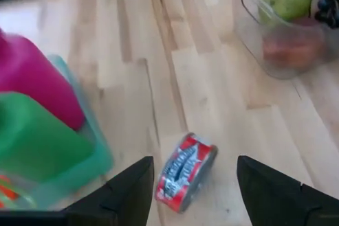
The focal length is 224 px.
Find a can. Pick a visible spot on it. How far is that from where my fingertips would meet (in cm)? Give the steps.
Where the fingertips would meet: at (197, 164), depth: about 11.0 cm
Can: at (185, 172), depth: about 21.1 cm
Ahead = object depth - fingertip depth = 21.1 - 11.0 = 10.1 cm
Right of the fingertips: about -0.1 cm
Down from the fingertips: about 2.5 cm
Total distance = sqrt(ahead^2 + right^2 + down^2) = sqrt(10.1^2 + (-0.1)^2 + 2.5^2) = 10.4 cm
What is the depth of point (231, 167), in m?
0.29
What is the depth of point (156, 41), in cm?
40.6
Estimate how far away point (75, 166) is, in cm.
24.9
